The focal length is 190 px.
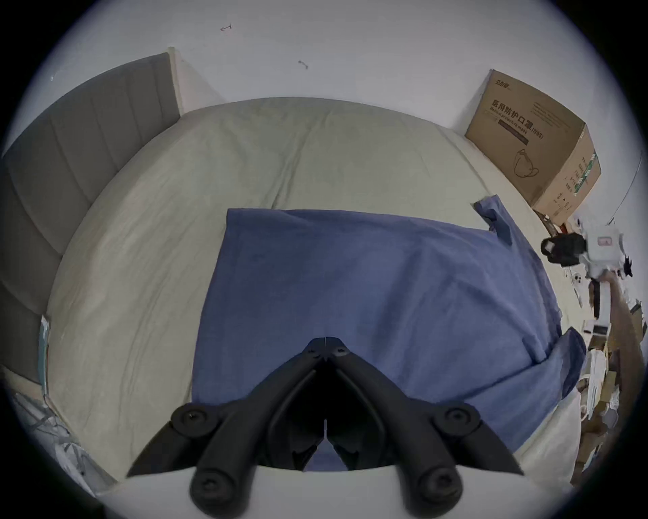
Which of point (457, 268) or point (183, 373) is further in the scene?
point (457, 268)

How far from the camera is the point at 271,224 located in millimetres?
222

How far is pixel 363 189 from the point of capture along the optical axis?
278 millimetres

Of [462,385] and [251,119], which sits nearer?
[462,385]

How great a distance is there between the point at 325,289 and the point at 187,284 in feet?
0.481

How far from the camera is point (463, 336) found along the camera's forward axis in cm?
16.7

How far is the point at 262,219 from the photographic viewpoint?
0.738 feet

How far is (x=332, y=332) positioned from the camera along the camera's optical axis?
162 millimetres

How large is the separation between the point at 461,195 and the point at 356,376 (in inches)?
16.56

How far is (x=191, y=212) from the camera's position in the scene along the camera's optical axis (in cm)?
22.3

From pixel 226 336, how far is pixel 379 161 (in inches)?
15.06

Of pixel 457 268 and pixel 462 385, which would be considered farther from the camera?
pixel 457 268

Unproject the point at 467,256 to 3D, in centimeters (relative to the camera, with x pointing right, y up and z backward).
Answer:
(21.1, 0.5, -23.1)

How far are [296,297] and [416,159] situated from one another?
1.355ft

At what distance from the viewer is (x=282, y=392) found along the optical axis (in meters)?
0.062

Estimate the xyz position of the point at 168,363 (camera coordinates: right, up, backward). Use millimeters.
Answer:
(-147, -97, -124)

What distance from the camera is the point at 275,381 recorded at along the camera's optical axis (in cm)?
6.8

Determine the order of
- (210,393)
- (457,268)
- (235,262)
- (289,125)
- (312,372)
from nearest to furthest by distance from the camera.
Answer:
(312,372), (210,393), (235,262), (457,268), (289,125)

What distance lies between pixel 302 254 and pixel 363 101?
2.944ft

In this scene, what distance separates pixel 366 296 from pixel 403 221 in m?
0.129

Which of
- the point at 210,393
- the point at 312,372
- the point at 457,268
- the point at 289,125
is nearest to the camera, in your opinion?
the point at 312,372

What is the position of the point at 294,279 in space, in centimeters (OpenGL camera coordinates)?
(-2.9, -1.9, -18.7)

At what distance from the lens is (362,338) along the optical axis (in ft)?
0.532
